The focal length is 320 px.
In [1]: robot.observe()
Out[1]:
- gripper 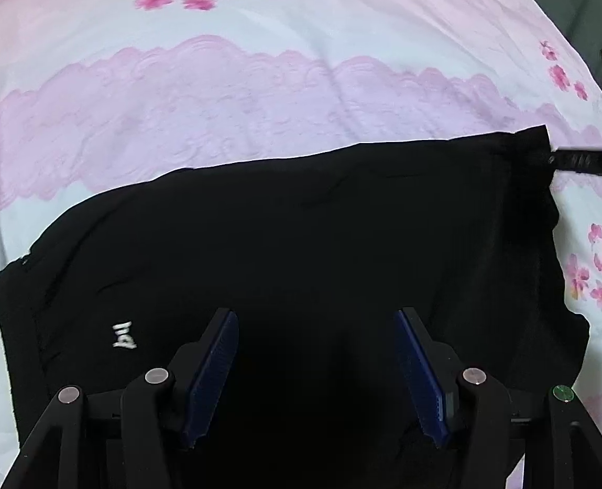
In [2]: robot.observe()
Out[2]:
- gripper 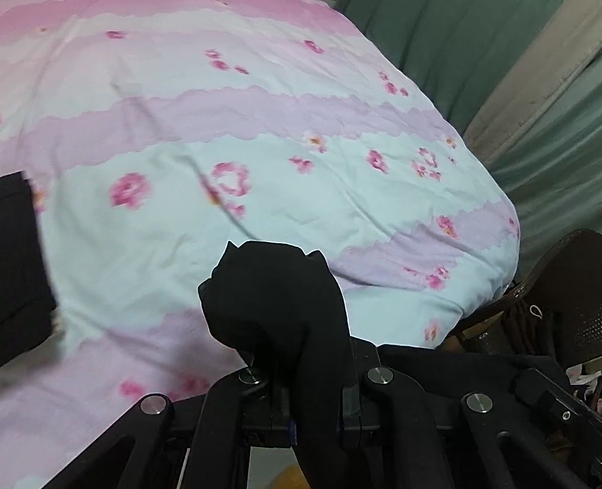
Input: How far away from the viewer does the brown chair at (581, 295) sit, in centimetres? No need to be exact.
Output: 79 cm
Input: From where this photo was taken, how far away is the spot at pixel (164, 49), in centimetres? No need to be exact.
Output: 58 cm
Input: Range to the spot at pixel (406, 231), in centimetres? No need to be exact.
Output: 67 cm
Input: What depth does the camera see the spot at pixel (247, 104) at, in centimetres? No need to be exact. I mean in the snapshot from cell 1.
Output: 25 cm
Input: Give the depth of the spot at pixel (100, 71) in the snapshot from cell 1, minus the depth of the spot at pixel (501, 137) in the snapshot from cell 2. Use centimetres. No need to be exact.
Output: -124 cm
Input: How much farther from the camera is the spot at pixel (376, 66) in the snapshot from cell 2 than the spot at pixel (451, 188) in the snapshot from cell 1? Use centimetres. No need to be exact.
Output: 71 cm
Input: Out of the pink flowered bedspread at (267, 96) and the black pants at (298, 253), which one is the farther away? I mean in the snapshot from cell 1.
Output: the pink flowered bedspread
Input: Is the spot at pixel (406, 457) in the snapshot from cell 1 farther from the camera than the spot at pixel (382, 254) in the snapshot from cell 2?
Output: no
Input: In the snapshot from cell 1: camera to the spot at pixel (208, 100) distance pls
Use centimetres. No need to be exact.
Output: 24 cm
